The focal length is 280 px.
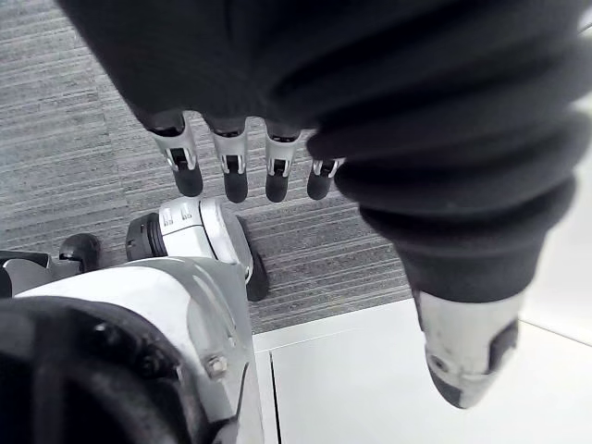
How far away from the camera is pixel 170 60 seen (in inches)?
2.54

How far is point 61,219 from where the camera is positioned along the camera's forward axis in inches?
21.02

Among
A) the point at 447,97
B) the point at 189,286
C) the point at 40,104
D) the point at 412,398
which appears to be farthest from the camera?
the point at 40,104

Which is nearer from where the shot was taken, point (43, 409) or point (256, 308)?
point (43, 409)

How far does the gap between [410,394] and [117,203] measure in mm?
584

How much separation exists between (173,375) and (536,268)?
123 mm

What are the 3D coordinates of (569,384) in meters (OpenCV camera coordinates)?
(0.289, 0.169, 0.300)

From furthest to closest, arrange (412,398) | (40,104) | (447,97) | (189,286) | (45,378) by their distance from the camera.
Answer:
1. (40,104)
2. (412,398)
3. (189,286)
4. (45,378)
5. (447,97)

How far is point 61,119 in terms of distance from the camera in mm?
519

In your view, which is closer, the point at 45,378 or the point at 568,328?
the point at 45,378

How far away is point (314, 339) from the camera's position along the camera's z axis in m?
0.518

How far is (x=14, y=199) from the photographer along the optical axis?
523mm

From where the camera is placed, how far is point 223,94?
0.242 feet

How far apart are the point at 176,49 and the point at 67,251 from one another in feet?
1.946

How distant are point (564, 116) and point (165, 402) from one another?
131mm

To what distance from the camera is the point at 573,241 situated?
0.339 metres

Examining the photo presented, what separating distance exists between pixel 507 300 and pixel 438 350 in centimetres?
3.2

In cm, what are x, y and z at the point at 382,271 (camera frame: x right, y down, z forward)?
(16.8, 9.1, 60.0)

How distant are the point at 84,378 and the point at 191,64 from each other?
0.295ft

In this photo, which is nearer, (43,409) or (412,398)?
(43,409)

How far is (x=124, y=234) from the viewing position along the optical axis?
1.790ft

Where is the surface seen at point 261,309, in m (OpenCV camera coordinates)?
(-0.089, 0.166, 0.579)

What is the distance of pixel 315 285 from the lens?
58.7cm
